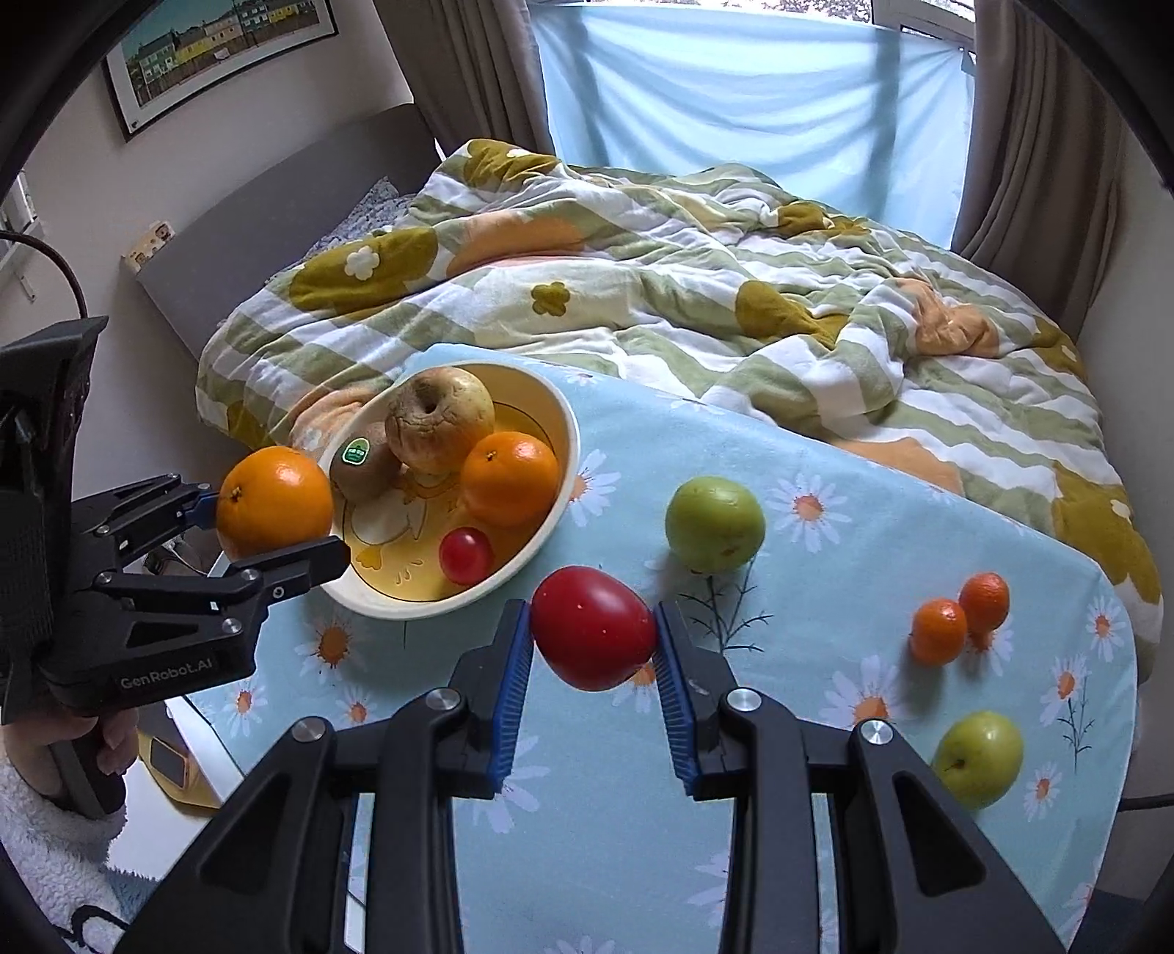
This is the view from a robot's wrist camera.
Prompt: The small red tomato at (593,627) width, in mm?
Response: 33mm

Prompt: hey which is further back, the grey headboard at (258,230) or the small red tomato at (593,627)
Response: the grey headboard

